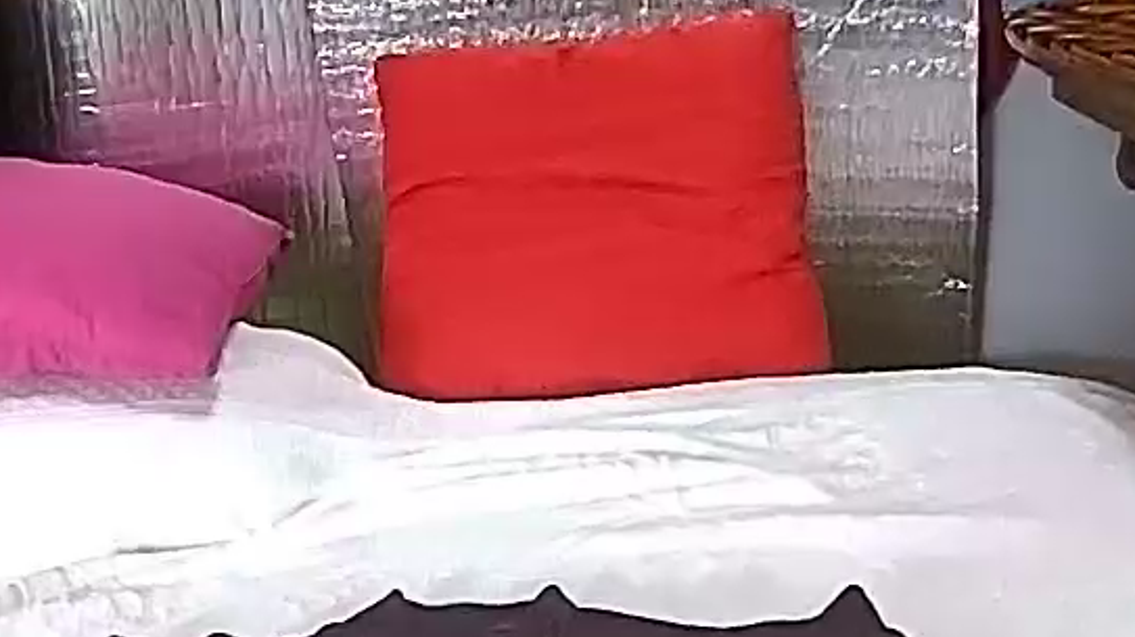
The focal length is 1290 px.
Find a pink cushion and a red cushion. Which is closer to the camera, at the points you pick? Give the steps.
Pink cushion: at (5, 268), depth: about 89.5 cm
Red cushion: at (596, 211), depth: about 115.1 cm
Depths: 89.5 < 115.1
Closer: pink cushion
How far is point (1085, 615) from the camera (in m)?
0.681
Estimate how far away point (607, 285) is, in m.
1.117
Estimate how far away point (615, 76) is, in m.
1.203
